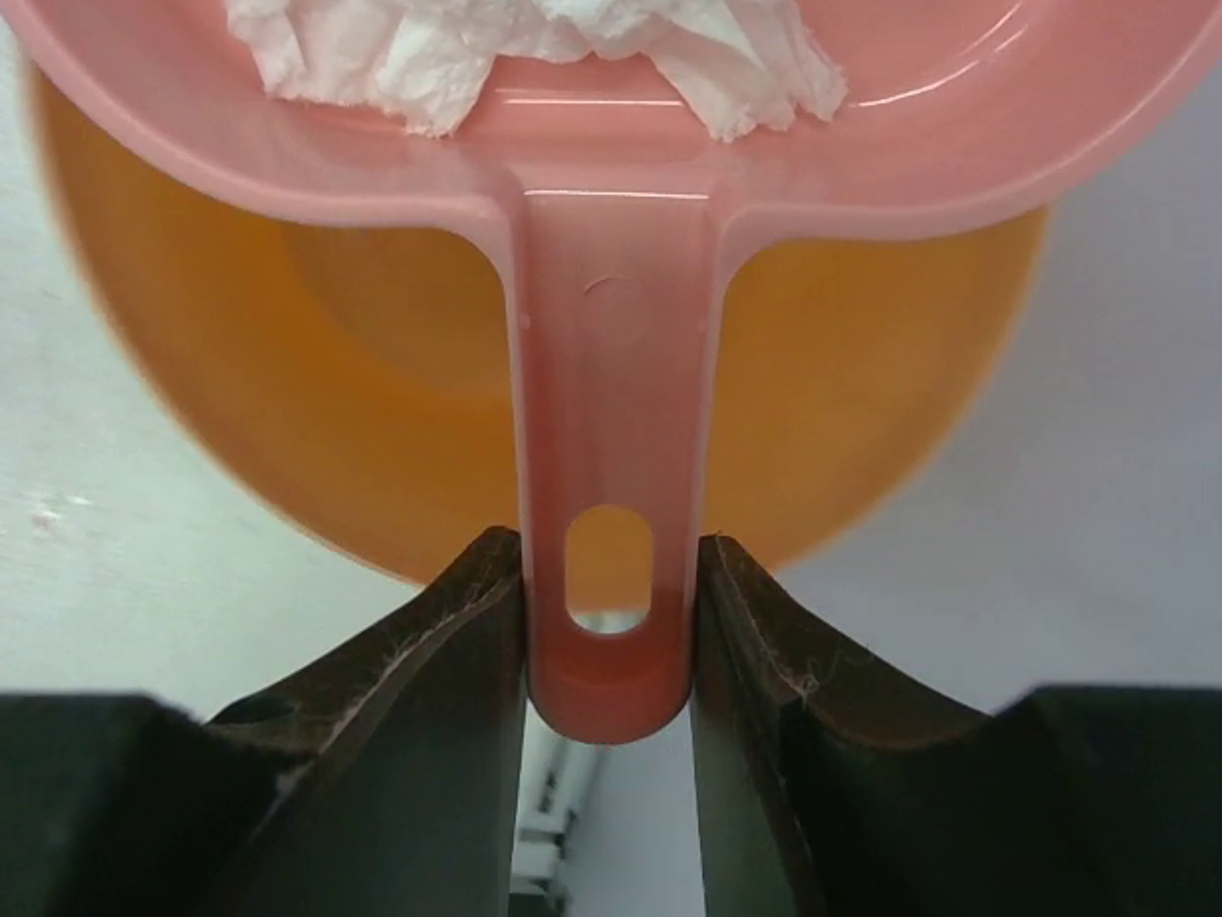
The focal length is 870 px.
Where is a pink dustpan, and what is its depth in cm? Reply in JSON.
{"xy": [1018, 64], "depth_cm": 12.1}
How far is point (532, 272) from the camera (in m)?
0.108
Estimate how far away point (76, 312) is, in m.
0.376
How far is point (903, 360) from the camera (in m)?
0.252
